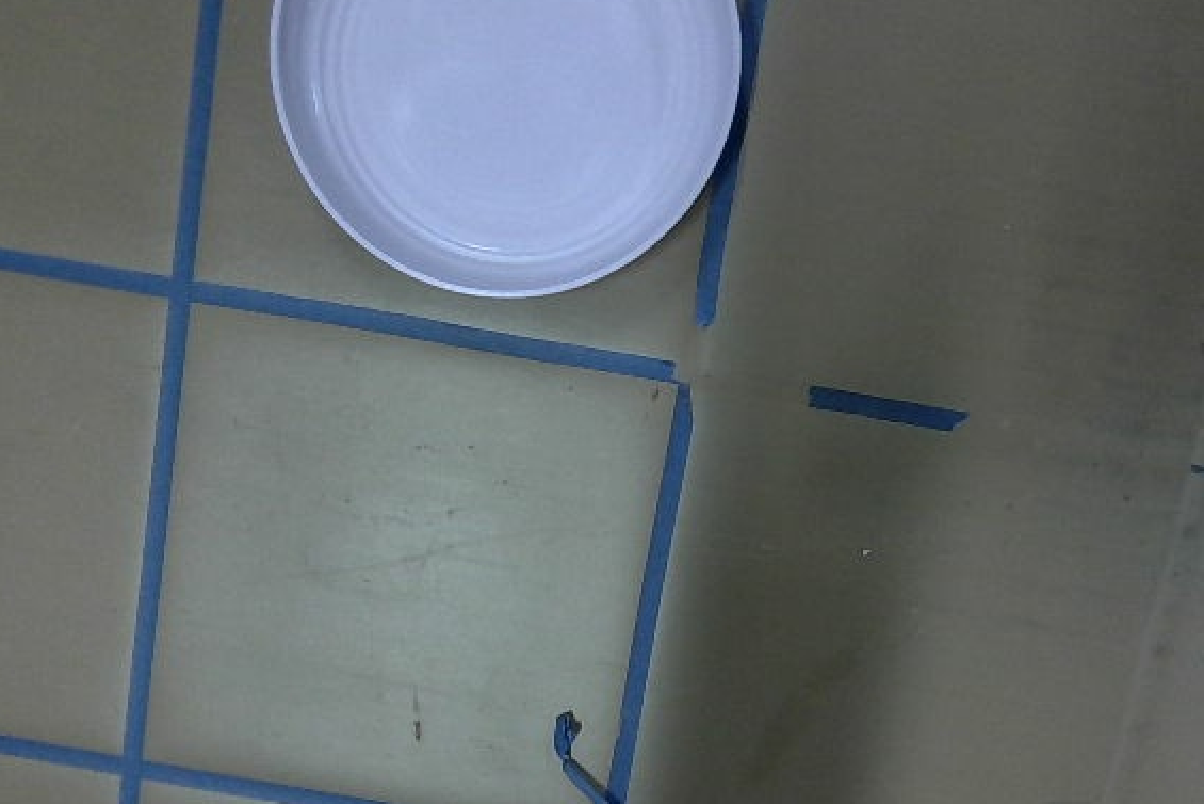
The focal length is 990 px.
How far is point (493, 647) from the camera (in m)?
0.48
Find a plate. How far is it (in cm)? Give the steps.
Pixel: (508, 120)
Endpoints: (282, 123), (729, 123)
Apparent span = 729 − 282 = 447 px
Physical span ≈ 19.2 cm
Distance from the camera = focal length × physical span / apparent span = 990 × 19.2 / 447 = 42.5 cm
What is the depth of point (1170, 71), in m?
0.44
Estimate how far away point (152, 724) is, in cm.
49.2
